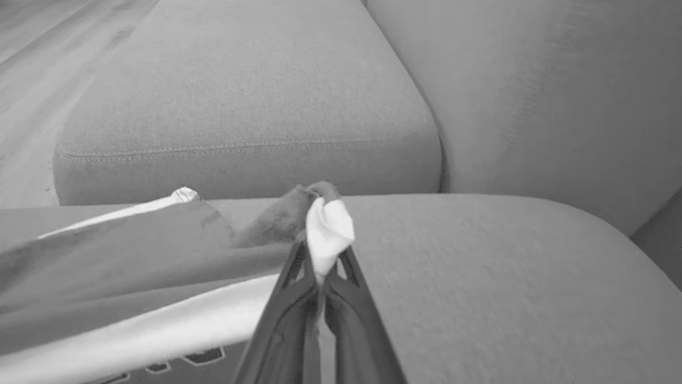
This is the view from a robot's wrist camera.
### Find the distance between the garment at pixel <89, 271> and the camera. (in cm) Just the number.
22

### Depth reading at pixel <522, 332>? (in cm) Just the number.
22

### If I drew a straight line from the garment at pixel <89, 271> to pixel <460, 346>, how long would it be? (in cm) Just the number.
26

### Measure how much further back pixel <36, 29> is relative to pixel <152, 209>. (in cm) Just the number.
133

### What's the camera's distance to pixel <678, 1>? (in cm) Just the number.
29

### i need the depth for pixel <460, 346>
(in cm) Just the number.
21

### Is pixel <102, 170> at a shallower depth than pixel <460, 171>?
Yep.

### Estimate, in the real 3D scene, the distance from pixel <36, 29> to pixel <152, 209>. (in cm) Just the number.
213

